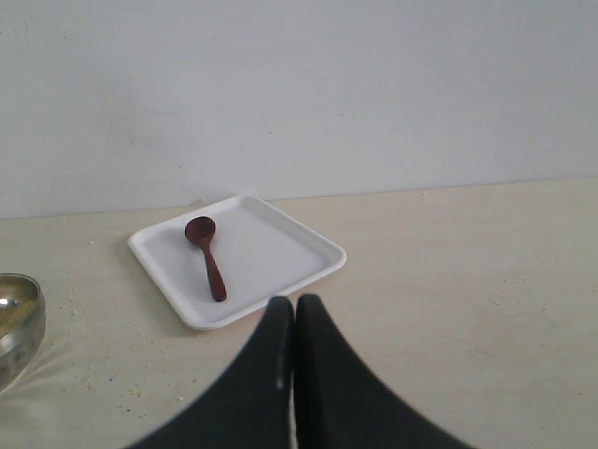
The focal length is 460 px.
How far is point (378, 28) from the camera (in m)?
0.583
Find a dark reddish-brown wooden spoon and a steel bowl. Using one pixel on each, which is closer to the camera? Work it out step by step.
Dark reddish-brown wooden spoon: at (200, 229), depth ≈ 60.9 cm
Steel bowl: at (21, 296), depth ≈ 45.2 cm
Compare the depths: 45.2 < 60.9
Closer: steel bowl
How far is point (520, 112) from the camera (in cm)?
63.1
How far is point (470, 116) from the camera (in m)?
0.635
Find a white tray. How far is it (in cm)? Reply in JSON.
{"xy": [268, 254], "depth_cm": 55.8}
